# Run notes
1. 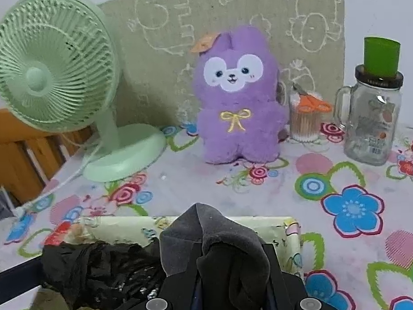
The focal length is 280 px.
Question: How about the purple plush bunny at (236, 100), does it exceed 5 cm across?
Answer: Yep

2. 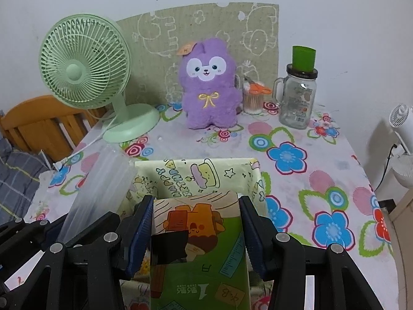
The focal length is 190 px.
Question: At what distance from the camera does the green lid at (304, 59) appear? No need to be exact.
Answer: Around 31 cm

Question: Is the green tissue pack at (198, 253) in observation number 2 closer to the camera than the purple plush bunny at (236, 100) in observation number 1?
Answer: Yep

